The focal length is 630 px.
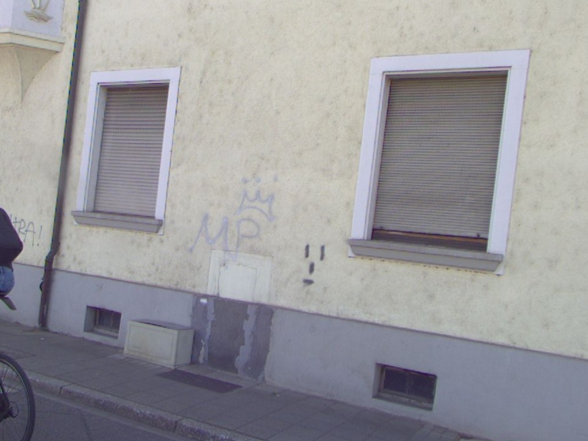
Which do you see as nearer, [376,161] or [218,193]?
[376,161]

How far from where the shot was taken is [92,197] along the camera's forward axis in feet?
28.3

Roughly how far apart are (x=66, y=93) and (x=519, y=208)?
6171 mm

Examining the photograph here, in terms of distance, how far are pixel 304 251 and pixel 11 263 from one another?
3808mm

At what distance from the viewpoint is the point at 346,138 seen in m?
7.14

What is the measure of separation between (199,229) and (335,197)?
179 cm

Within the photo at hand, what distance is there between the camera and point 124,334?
797cm

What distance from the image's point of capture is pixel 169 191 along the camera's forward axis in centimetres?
800

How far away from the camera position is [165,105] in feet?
27.3

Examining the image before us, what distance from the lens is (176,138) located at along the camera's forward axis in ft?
26.3

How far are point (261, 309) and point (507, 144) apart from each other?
9.94 feet

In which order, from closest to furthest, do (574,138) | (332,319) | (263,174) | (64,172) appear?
(574,138) → (332,319) → (263,174) → (64,172)

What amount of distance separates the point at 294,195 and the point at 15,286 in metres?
3.86

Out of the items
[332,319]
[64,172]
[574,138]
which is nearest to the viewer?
[574,138]

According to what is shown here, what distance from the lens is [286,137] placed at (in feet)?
24.4

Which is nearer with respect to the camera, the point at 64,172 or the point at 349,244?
the point at 349,244

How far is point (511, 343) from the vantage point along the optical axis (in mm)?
6326

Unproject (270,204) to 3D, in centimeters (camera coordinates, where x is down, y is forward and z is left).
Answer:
(-17, 741, 28)

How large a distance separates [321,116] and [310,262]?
1.59 m

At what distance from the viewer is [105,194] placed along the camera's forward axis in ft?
28.2

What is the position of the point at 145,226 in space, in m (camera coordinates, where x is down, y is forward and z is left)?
(0.07, 7.97, 1.92)

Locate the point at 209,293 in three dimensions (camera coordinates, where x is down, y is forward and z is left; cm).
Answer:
(85, 764, 103)

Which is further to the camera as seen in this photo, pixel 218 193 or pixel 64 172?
pixel 64 172
